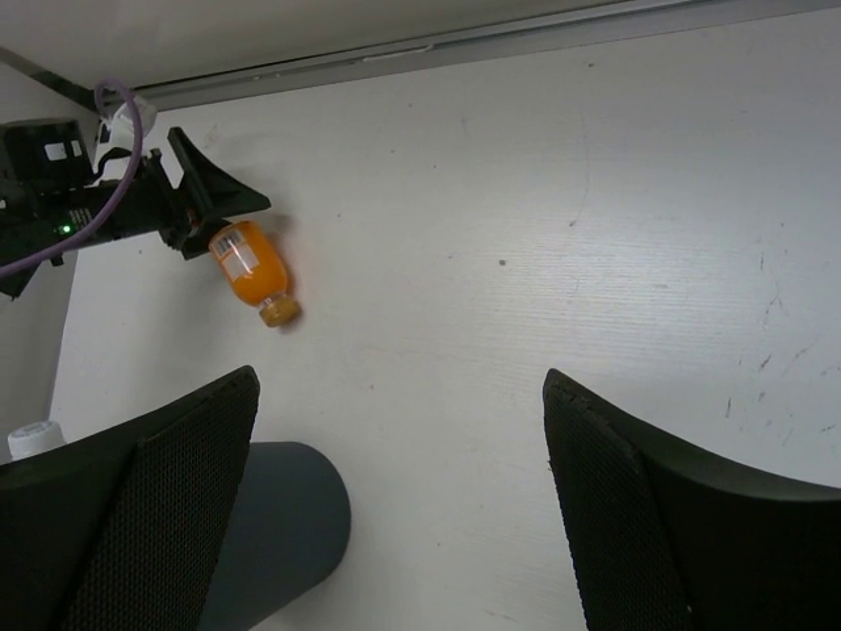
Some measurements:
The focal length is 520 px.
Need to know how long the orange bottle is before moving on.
It measures roughly 5 in.
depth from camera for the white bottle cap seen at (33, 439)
Depth: 14 in.
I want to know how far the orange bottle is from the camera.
The depth is 22 in.
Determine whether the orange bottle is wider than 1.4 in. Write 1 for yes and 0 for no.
1
